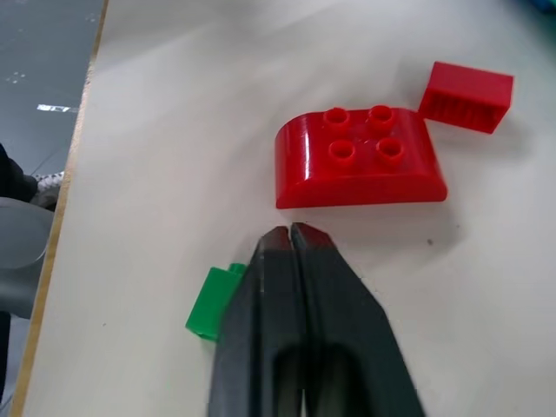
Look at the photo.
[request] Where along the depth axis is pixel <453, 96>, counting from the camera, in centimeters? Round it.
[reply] About 14 cm from the camera.
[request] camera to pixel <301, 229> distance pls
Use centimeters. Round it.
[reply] 9 cm or so.
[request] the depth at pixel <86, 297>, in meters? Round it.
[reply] Estimated at 0.12 m.
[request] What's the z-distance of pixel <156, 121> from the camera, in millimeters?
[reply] 162 mm or so.
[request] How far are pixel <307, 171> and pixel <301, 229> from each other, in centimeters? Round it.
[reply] approx 3 cm
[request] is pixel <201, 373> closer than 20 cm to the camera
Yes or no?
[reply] Yes
